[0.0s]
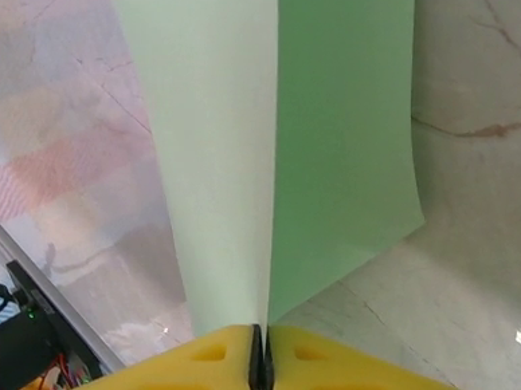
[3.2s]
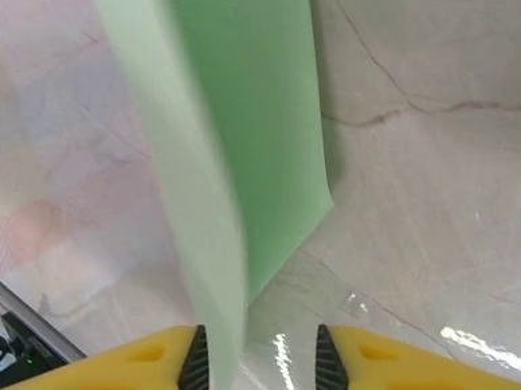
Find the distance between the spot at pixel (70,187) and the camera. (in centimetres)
From the lens, the spot at pixel (70,187) is about 29.0 centimetres away.
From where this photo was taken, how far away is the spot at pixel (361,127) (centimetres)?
From where the picture was taken, the spot at pixel (361,127) is about 13.1 centimetres away.
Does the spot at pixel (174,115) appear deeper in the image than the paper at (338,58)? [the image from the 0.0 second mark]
yes
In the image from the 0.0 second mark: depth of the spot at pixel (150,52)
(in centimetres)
The range from the camera to the spot at pixel (150,52) is 14.1 centimetres.
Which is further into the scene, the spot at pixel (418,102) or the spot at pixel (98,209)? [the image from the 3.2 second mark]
Depth comparison of the spot at pixel (418,102) and the spot at pixel (98,209): the farther is the spot at pixel (98,209).
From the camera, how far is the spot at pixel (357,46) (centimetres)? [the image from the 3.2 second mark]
The camera's distance to the spot at pixel (357,46) comes out to 12.0 centimetres.
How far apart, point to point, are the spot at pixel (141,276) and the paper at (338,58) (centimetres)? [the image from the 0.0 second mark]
The 3D distance between the spot at pixel (141,276) and the paper at (338,58) comes to 18.3 centimetres.
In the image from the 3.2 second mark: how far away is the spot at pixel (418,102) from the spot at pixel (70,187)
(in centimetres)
The distance of the spot at pixel (70,187) from the spot at pixel (418,102) is about 22.4 centimetres.
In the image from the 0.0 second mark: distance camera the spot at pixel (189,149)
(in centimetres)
Seen from the camera, the spot at pixel (189,149) lies at a depth of 15.0 centimetres.
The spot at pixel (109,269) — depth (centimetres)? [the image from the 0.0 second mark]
The scene depth at the spot at pixel (109,269) is 28.1 centimetres.
